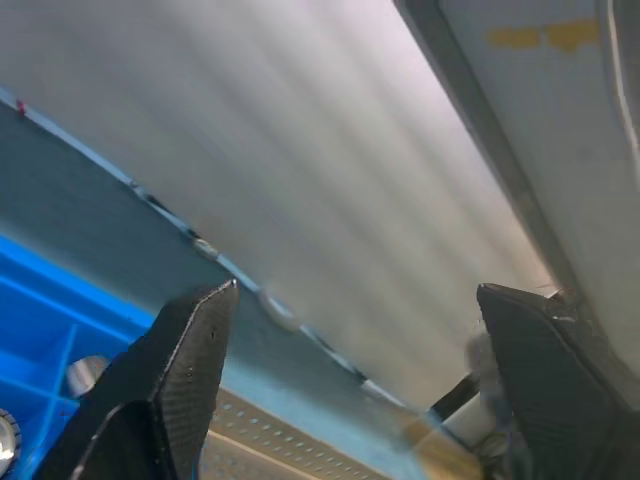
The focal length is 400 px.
Which of the spot at pixel x=71, y=408 and the spot at pixel x=153, y=123 is at the front, depth-wise?
spot at pixel x=71, y=408
Determine the distance from the spot at pixel x=389, y=250 to the spot at pixel x=153, y=123. (in centimetres) Leave out the unit.
43.4
Estimate the camera's range to the spot at pixel x=378, y=154. (in centimetres) Leave out the unit.
62.3
Is the spot at pixel x=21, y=103 or the spot at pixel x=389, y=250 the nearer one?
spot at pixel x=21, y=103
